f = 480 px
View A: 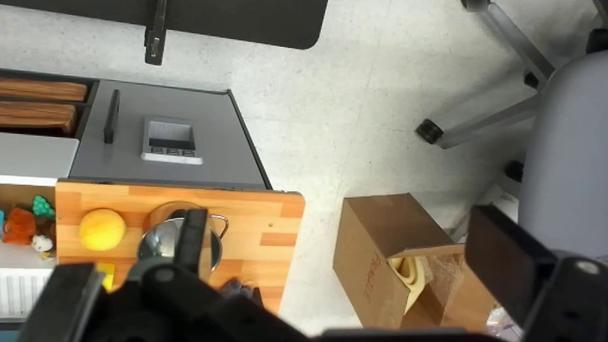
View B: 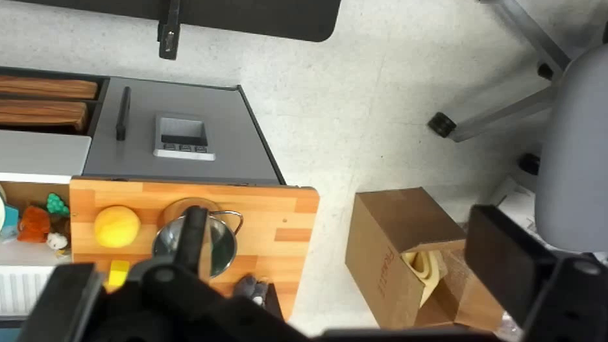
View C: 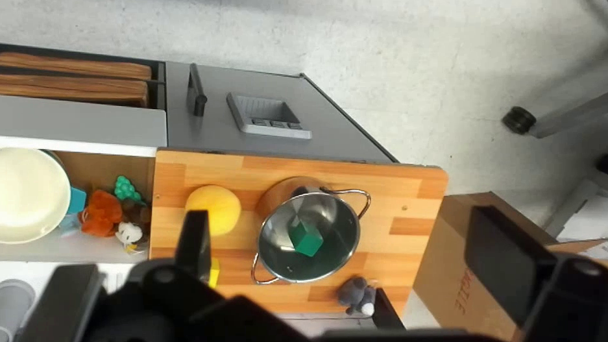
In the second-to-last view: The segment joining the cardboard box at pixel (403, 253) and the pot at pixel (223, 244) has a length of sixty-seven centimetres.
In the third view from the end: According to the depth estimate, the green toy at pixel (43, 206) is seventy-six centimetres from the camera.
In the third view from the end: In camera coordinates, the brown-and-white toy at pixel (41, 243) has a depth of seventy-four centimetres.
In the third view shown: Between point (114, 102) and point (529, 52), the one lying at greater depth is point (529, 52).
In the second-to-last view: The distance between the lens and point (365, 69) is one hundred thirty-three centimetres.
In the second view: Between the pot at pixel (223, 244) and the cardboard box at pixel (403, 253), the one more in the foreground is the pot.
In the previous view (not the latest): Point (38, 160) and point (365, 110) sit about ninety-one centimetres from each other.
